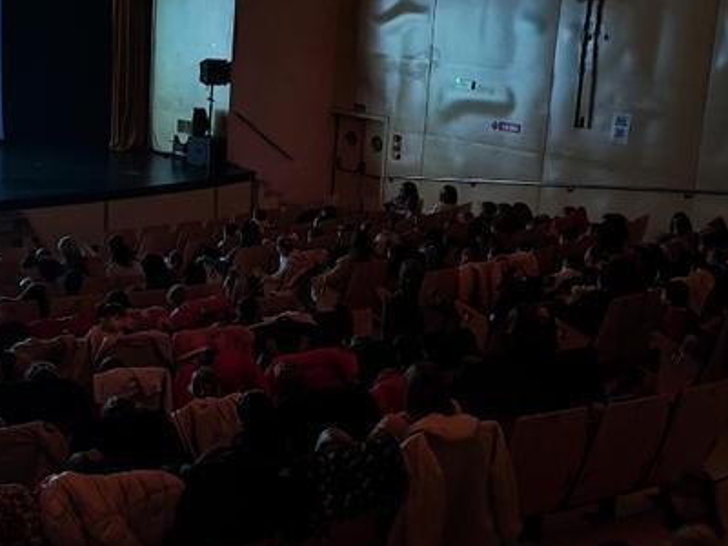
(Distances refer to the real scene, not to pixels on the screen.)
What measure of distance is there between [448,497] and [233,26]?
36.2 feet

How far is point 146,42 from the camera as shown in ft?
50.8

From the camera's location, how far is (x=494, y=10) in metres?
12.7

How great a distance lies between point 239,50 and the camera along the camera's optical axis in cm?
1410

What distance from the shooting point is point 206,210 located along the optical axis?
13501 millimetres

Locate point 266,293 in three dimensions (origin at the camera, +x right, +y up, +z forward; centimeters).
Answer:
(-73, -15, 737)

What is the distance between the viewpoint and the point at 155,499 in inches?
132

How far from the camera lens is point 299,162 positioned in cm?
1501

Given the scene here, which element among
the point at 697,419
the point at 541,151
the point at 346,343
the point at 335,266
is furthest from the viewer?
the point at 541,151

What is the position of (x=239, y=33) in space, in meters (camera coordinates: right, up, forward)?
(-1.79, 3.45, 14.03)

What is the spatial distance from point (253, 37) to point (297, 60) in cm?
80

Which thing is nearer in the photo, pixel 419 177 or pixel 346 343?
pixel 346 343

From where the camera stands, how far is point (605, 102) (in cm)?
1170

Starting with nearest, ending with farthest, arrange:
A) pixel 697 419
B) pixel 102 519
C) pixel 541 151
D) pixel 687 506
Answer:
pixel 102 519 → pixel 687 506 → pixel 697 419 → pixel 541 151

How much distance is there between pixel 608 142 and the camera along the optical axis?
11.7 m

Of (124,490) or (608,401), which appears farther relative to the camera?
(608,401)

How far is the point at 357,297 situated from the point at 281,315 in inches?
61.9

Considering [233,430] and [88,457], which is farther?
[233,430]

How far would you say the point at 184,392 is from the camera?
5127 mm

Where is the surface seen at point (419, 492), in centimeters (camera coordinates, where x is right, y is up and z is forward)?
(20, -83, 391)

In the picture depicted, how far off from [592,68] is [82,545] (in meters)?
9.79

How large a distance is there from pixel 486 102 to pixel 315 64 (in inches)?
122

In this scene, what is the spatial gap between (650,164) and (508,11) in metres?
2.76
